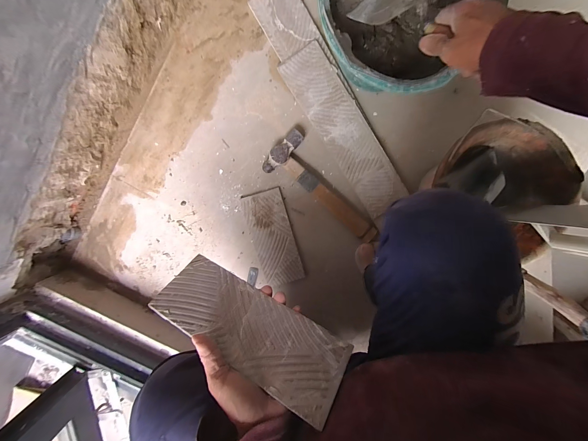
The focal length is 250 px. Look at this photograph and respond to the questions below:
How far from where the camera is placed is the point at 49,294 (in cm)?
50.4

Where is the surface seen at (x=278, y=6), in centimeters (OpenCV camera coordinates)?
(-3.2, -43.8, 50.6)

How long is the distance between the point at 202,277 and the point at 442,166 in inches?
16.80

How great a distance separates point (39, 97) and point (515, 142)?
0.763 meters

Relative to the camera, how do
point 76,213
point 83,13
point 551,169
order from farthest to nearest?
point 76,213, point 551,169, point 83,13

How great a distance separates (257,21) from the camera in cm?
51.8

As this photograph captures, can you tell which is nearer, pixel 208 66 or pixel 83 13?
pixel 83 13

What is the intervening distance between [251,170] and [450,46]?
406 mm

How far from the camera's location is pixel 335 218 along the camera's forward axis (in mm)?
574

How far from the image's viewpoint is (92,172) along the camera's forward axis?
0.540m

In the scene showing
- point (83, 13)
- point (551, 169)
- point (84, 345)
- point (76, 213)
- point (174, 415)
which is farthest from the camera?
point (76, 213)

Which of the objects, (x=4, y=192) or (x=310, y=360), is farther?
(x=4, y=192)

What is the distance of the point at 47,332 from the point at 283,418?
499 mm

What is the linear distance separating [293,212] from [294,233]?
0.050 m

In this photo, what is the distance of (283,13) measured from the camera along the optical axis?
0.508m

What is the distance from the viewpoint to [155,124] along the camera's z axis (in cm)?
55.1

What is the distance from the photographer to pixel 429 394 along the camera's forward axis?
7.75 inches

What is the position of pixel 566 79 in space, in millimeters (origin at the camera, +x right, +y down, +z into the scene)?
(261, -135, 237)

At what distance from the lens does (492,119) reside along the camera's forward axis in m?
0.403

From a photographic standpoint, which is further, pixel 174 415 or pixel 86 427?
pixel 86 427

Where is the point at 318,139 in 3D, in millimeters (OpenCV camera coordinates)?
(54, -180, 550)

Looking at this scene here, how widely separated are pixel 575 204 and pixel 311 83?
52.9cm

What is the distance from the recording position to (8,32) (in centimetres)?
28.5
